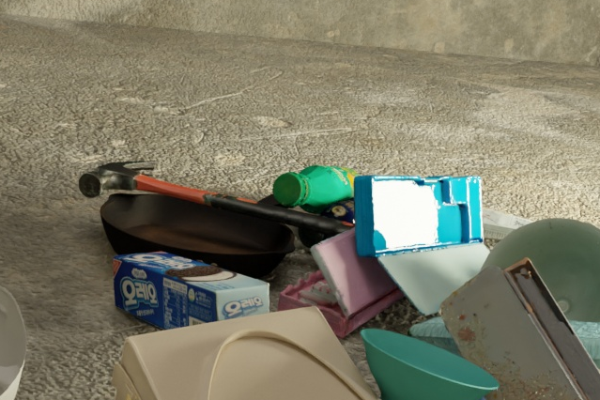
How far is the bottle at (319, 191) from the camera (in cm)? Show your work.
Opposite edges: (272, 189), (353, 189)
Actual span ≈ 11.2 cm
Span in the image = 353 − 272 = 81 px
Focal length ≈ 860 px
Depth = focal length × actual span / span in the image = 860 × 11.2 / 81 = 118.9 cm
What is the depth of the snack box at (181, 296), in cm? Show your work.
Opposite edges: (113, 291), (269, 291)
Actual span ≈ 14.8 cm
Span in the image = 269 − 113 = 156 px
Depth = focal length × actual span / span in the image = 860 × 14.8 / 156 = 81.6 cm
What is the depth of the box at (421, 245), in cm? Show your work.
Opposite edges: (422, 177), (422, 314)
Actual span ≈ 16.2 cm
Span in the image = 314 − 177 = 137 px
Depth = focal length × actual span / span in the image = 860 × 16.2 / 137 = 101.7 cm
